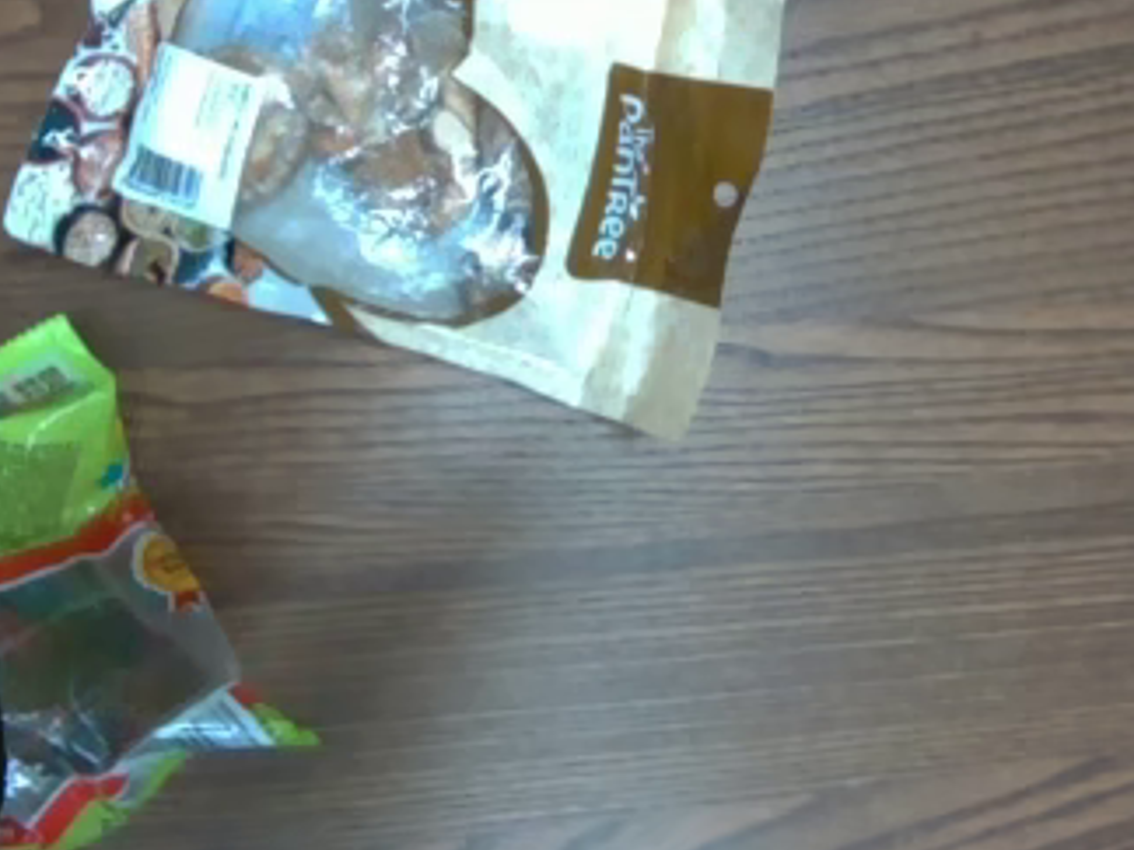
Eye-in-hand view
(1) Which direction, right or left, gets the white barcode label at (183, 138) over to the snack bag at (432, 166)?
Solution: right
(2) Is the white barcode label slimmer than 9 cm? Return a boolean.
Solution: true
